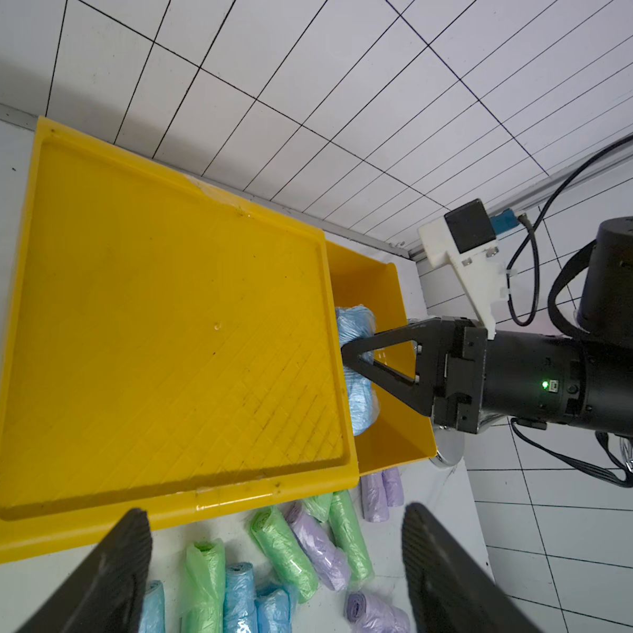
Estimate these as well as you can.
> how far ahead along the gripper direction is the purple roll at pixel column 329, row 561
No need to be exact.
Roughly 201 mm.
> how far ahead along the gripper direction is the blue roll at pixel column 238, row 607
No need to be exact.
Roughly 131 mm.
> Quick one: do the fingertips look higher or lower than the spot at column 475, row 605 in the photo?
The fingertips are higher in the photo.
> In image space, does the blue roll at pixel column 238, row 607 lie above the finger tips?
No.
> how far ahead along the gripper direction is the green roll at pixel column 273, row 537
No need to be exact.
Roughly 191 mm.
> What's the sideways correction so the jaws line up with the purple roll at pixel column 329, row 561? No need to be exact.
Should be 77 mm right.
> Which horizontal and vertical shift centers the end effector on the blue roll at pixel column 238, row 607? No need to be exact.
Move the gripper 29 mm left and 314 mm down.
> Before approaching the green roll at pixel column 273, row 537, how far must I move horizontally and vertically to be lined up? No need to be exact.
Approximately 8 mm right and 301 mm down.
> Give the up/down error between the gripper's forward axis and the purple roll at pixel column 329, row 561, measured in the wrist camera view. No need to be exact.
Should be 360 mm down.
